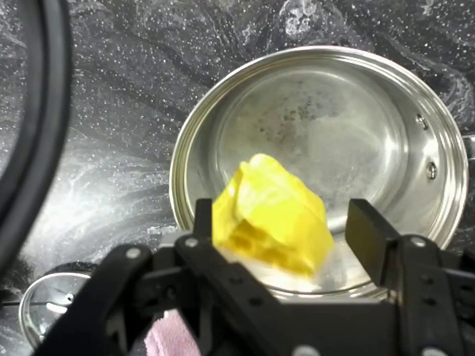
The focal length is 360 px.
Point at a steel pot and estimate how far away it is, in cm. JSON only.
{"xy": [322, 107], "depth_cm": 29.6}
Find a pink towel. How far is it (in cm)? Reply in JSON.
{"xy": [168, 340], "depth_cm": 33.0}
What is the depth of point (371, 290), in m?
0.238
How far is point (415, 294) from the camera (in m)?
0.089
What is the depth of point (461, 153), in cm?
20.3
